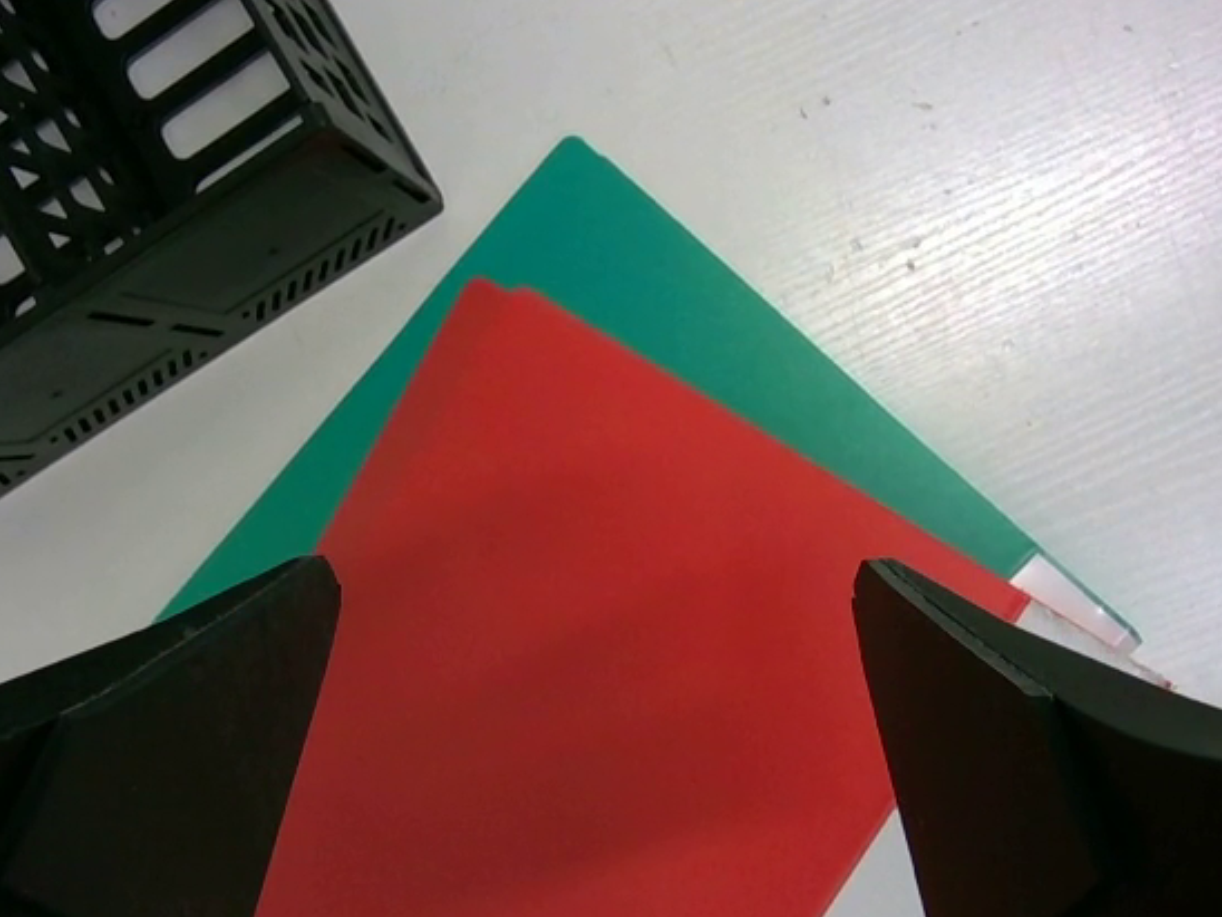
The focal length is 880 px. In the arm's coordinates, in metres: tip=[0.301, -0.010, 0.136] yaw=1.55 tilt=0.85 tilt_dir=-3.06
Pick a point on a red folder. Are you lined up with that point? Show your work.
Red folder: at (592, 784)
Going straight down, the gripper lands at: (654, 518)
Error right in the image ~ -0.020 m
Error up in the image ~ -0.084 m
Image right, in the arm's axes = (cos(yaw), sin(yaw)) = (cos(1.55), sin(1.55)) = (0.021, 1.000)
Image up, in the arm's axes = (-sin(yaw), cos(yaw)) = (-1.000, 0.021)
Move = error right * image right + error up * image up = -0.020 * (0.021, 1.000) + (-0.084) * (-1.000, 0.021) = (0.084, -0.022) m
New position = tip + move = (0.301, -0.010) + (0.084, -0.022) = (0.385, -0.032) m
Length of the move = sqrt(0.084**2 + (-0.022)**2) = 0.087 m
Lined up (within 0.02 m)? 0.087 >= 0.02, so no
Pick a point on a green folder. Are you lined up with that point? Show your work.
Green folder: at (583, 237)
Going straight down, the gripper lands at: (654, 518)
Error right in the image ~ -0.024 m
Error up in the image ~ 0.092 m
Image right, in the arm's axes = (cos(yaw), sin(yaw)) = (cos(1.55), sin(1.55)) = (0.021, 1.000)
Image up, in the arm's axes = (-sin(yaw), cos(yaw)) = (-1.000, 0.021)
Move = error right * image right + error up * image up = -0.024 * (0.021, 1.000) + 0.092 * (-1.000, 0.021) = (-0.093, -0.022) m
New position = tip + move = (0.301, -0.010) + (-0.093, -0.022) = (0.208, -0.032) m
Length of the move = sqrt((-0.093)**2 + (-0.022)**2) = 0.096 m
Lined up (within 0.02 m)? 0.096 >= 0.02, so no
